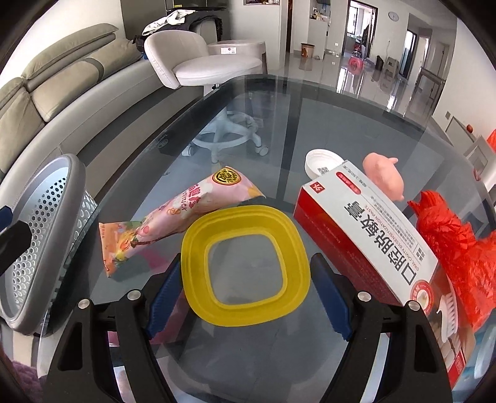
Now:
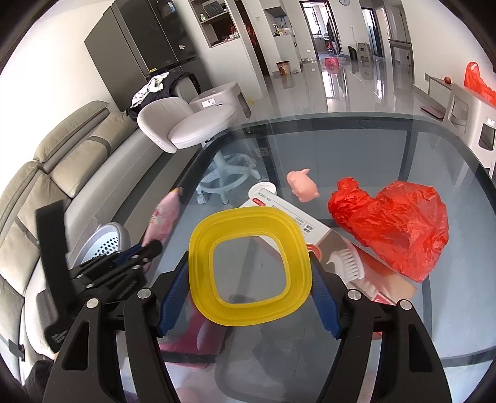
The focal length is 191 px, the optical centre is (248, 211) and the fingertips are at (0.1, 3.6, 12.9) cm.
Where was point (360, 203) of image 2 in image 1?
[468, 238]
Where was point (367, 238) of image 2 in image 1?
[471, 285]
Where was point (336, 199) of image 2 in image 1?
[439, 219]
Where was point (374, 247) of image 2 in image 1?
[471, 296]
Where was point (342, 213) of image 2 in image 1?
[440, 240]
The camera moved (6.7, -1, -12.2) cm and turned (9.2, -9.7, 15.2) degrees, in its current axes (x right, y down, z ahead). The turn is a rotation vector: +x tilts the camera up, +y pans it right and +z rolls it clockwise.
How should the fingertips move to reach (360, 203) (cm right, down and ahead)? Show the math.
In image 1: (468, 238)
Lens distortion: too large to triangulate
Estimated depth ≈ 15.7 cm
Right of the camera ≈ 10.5 cm
Down from the camera ≈ -0.7 cm
Offset = (right, down, depth) − fingertips = (10.5, -0.7, 15.7) − (0.1, 3.6, 12.9) = (10.4, -4.3, 2.8) cm
Between the fingers? no
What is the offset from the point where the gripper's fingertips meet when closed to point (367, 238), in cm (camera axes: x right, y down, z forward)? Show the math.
In image 1: (471, 285)
Lens distortion: too large to triangulate
Estimated depth ≈ 13.4 cm
Right of the camera ≈ 9.8 cm
Down from the camera ≈ 2.2 cm
Offset = (right, down, depth) − fingertips = (9.8, 2.2, 13.4) − (0.1, 3.6, 12.9) = (9.7, -1.4, 0.5) cm
Between the fingers? no
